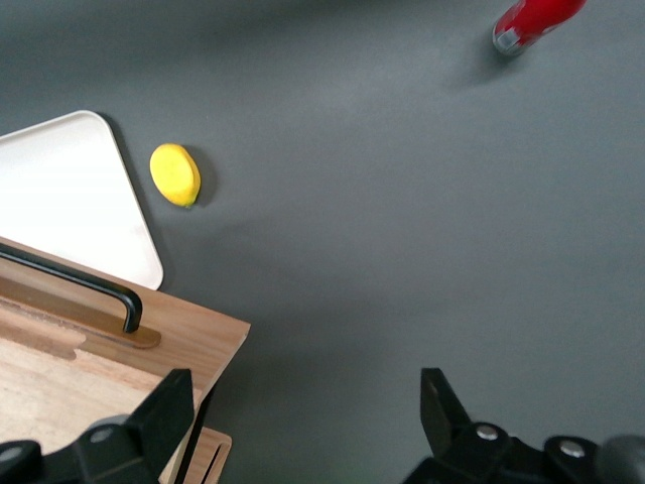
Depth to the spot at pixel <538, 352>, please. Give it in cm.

~58.3 cm

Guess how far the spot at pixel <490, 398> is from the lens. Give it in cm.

~59.7 cm

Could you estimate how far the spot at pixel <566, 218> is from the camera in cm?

~55.0 cm

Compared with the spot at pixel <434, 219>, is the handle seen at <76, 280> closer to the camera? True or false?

true

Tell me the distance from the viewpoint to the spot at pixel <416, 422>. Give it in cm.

~60.5 cm

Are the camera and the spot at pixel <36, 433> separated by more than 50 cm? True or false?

false

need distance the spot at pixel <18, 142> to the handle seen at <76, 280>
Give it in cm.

~39.4 cm

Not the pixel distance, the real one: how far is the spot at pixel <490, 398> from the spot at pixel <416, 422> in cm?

~12.0 cm

